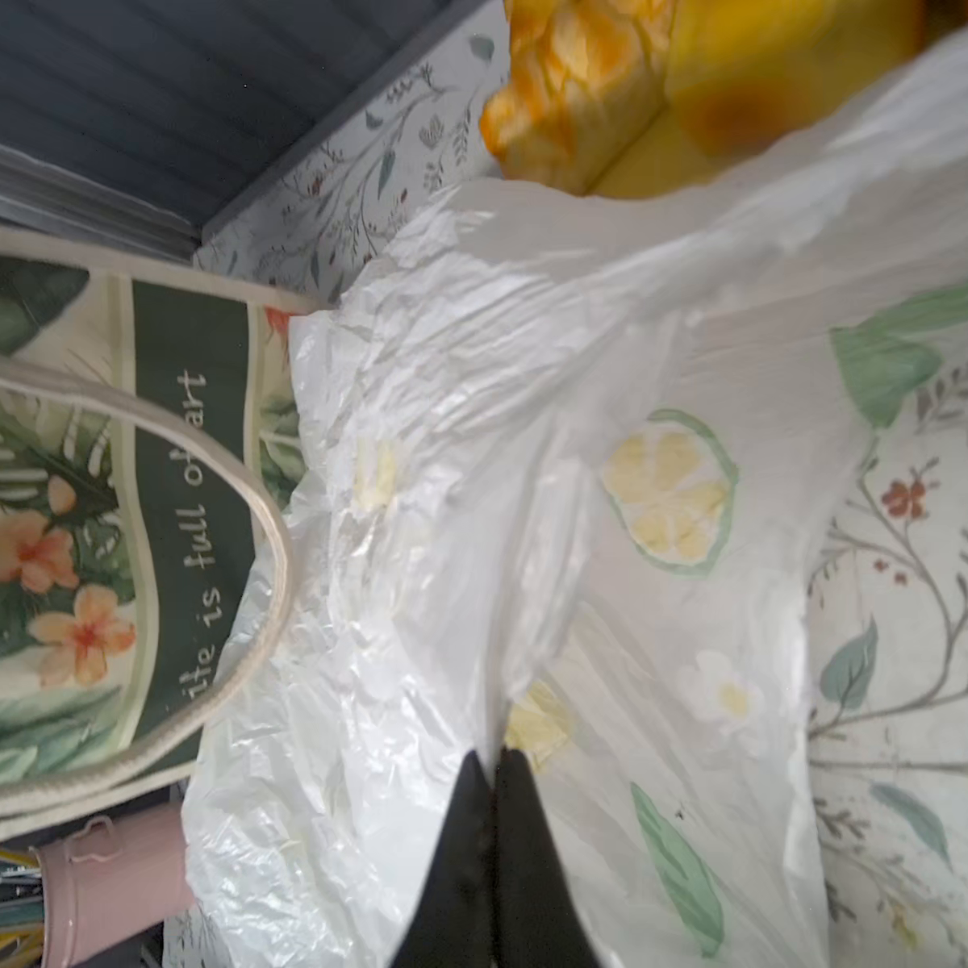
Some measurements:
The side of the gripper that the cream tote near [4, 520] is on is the left.
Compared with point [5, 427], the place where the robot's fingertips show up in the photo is lower.
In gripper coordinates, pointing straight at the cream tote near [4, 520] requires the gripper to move down.
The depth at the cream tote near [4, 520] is 0.228 meters.
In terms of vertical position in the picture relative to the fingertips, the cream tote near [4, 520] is further up.
